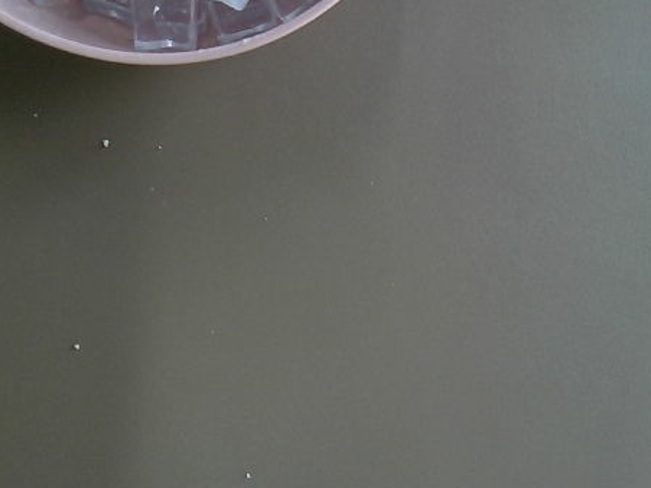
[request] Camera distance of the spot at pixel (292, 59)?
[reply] Close to 0.316m.
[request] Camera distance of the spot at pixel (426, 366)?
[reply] Close to 0.337m.
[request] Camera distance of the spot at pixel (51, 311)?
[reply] Close to 0.322m.
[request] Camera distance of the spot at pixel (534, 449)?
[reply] Close to 0.346m.
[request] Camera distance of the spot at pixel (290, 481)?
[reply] Close to 0.339m.
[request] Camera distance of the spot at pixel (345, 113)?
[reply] Close to 0.321m.
